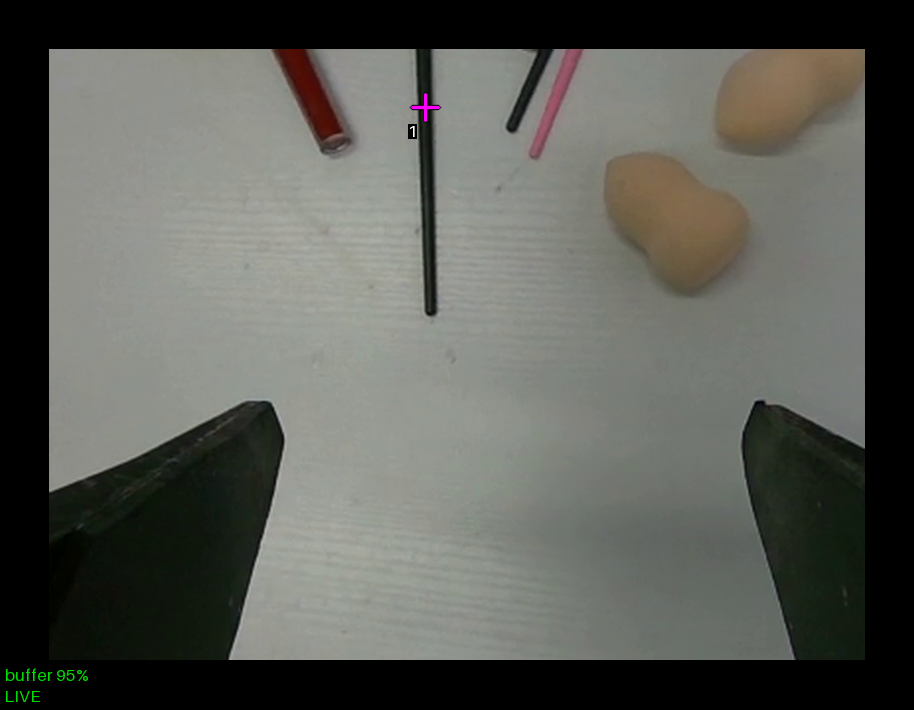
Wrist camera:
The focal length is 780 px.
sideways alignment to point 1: left 3.3 centimetres
